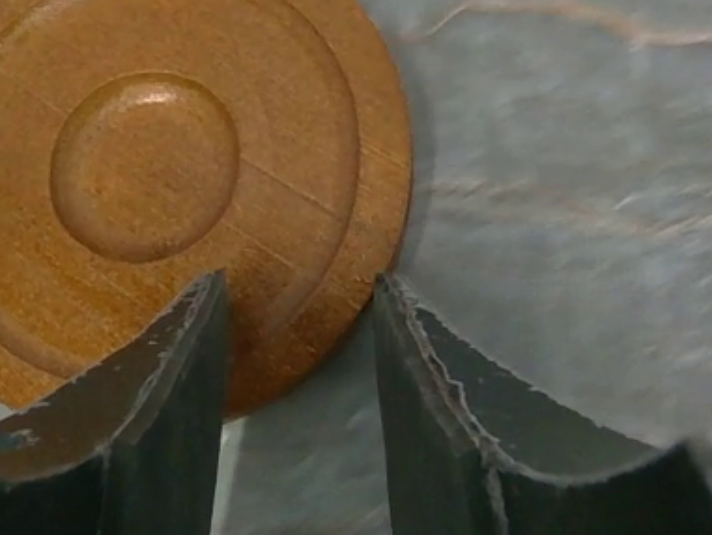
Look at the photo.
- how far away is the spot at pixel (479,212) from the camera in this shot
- 6.5 in.
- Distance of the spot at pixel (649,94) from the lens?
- 6.6 in.
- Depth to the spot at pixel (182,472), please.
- 3.8 in.
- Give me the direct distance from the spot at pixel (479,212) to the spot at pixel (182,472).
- 3.5 in.
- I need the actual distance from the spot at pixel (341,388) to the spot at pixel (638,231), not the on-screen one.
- 2.6 in.
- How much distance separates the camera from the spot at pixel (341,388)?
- 6.3 in.
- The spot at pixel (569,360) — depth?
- 6.2 in.
